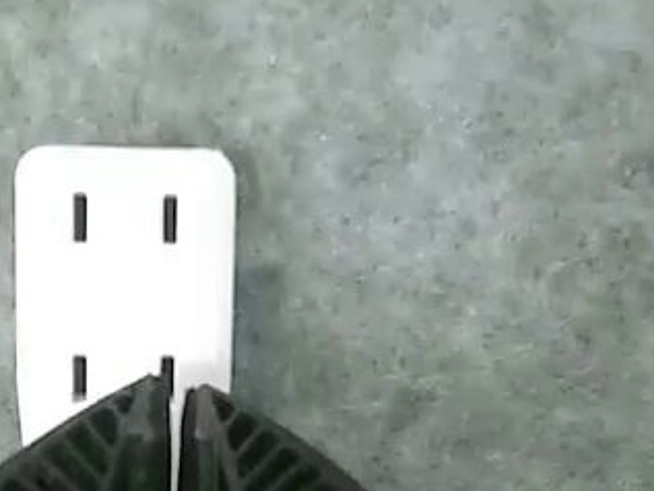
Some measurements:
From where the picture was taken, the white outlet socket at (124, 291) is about 14.0 centimeters away.
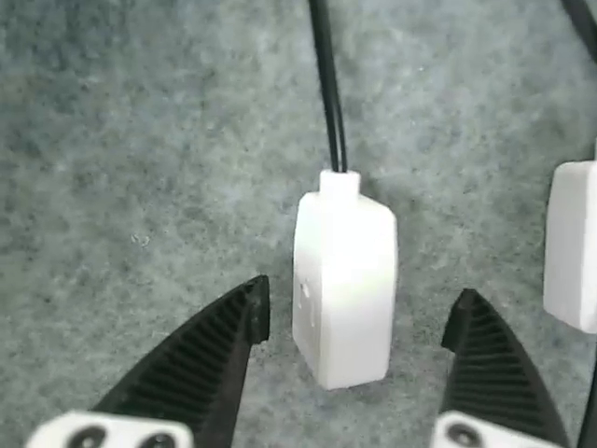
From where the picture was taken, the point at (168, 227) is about 13.0 centimeters away.
